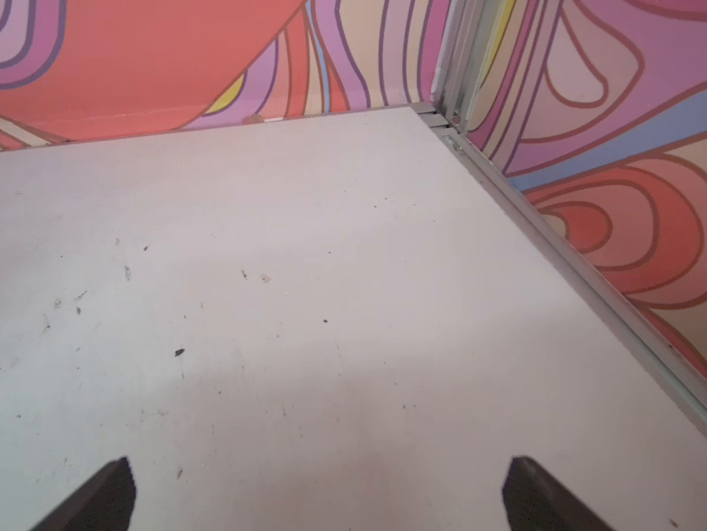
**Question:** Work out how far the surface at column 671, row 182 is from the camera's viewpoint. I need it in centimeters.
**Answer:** 27.8

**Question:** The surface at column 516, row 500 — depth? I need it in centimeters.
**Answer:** 9.6

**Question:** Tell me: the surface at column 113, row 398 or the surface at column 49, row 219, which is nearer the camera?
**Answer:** surface at column 113, row 398

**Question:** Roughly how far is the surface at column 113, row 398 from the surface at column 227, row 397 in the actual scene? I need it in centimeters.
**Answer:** 5.7

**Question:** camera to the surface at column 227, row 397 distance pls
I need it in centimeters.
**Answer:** 19.7

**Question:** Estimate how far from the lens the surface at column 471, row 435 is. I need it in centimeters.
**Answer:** 19.9

